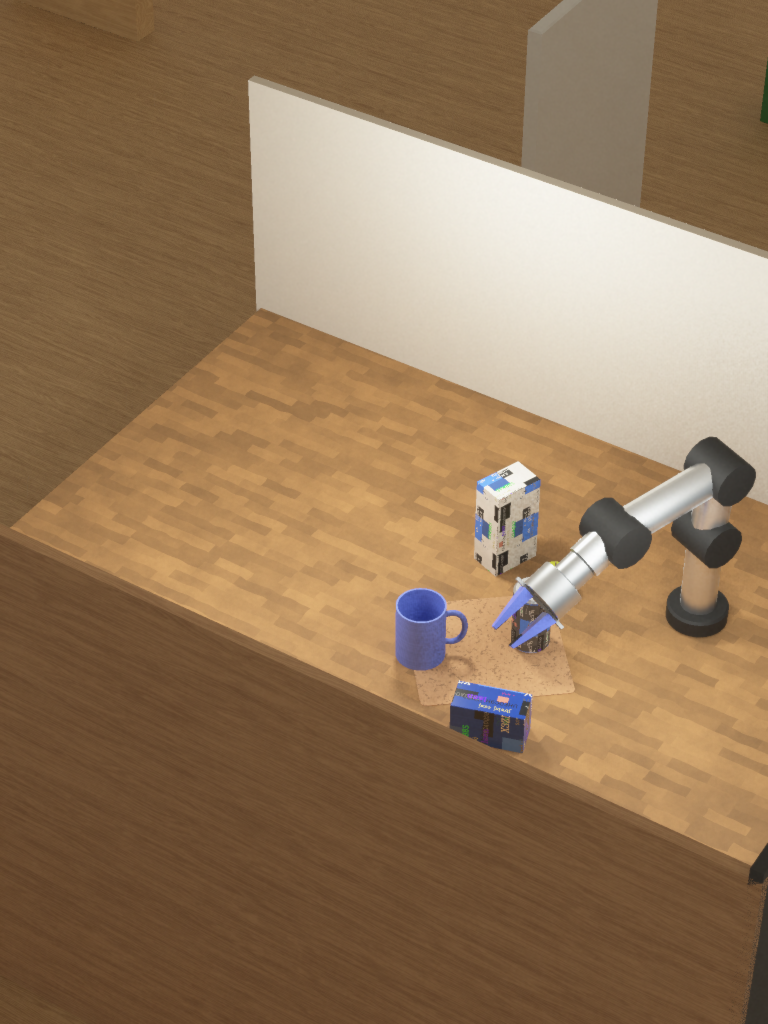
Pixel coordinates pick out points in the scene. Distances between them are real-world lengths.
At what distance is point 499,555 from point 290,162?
0.896m

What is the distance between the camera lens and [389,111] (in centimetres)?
673.2

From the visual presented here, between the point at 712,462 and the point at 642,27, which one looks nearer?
the point at 712,462

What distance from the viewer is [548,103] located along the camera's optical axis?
5.216m

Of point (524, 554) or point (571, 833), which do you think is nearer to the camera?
point (571, 833)

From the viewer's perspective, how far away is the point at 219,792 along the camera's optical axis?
374.1cm

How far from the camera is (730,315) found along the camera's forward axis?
422.8 cm

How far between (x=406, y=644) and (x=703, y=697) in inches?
19.68

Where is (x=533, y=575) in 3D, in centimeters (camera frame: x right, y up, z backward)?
(23.9, -10.1, -390.7)

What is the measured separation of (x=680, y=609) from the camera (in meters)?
4.167

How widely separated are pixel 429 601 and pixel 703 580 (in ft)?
1.511

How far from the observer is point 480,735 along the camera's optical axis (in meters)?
3.957

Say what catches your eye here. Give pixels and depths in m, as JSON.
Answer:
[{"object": "mug", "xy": [423, 629], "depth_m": 4.038}]

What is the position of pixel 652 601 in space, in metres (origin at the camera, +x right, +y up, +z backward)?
(0.464, -0.155, -4.233)

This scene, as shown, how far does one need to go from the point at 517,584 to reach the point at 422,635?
0.183 m

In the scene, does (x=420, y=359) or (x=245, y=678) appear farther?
(x=420, y=359)

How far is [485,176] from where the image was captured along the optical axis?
14.292 ft

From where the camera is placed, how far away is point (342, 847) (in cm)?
364.3
